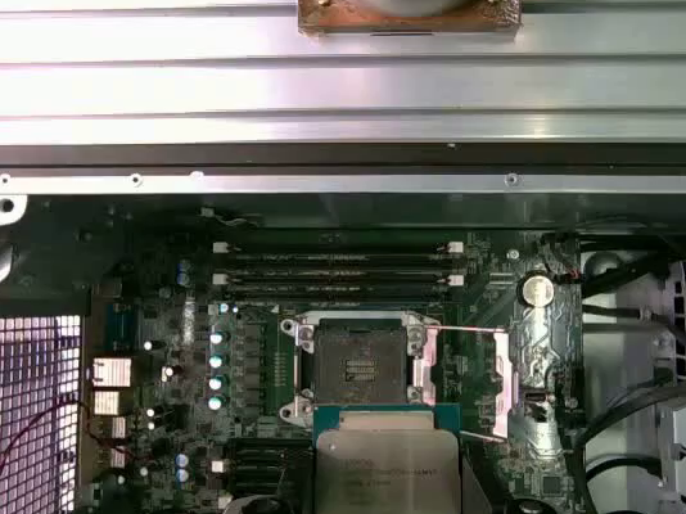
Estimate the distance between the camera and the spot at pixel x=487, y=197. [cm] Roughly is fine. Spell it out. Nineteen centimetres
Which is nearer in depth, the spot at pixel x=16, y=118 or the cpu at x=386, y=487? The cpu at x=386, y=487
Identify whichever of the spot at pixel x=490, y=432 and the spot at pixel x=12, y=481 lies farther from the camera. The spot at pixel x=490, y=432
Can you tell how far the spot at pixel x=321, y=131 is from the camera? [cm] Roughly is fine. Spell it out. Thirty-six centimetres
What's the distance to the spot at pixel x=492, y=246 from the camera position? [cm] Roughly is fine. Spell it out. Thirty-three centimetres
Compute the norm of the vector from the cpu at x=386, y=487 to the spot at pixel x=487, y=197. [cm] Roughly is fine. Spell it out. Eleven centimetres
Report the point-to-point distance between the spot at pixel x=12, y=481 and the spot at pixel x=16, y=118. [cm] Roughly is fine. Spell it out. Twenty-five centimetres
